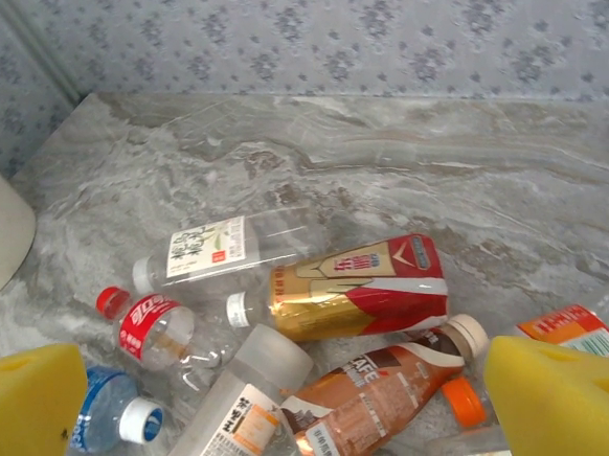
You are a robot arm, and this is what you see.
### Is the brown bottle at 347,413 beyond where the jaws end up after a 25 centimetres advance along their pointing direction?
No.

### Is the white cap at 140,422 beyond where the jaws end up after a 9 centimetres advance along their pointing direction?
Yes.

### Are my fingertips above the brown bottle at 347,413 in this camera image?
Yes.

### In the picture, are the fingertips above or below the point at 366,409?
Above.

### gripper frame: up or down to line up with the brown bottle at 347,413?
Down.

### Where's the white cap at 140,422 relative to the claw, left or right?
Left.

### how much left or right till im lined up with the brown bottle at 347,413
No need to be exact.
Right 4 centimetres.

